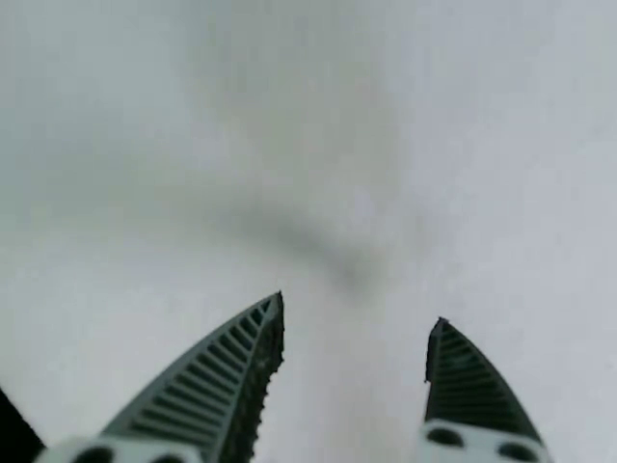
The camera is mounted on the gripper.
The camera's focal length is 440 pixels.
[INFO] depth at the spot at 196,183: 0.157 metres
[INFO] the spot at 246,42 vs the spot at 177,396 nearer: the spot at 177,396
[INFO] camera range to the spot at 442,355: 0.106 metres
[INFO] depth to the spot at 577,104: 0.142 metres
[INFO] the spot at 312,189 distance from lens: 0.154 metres
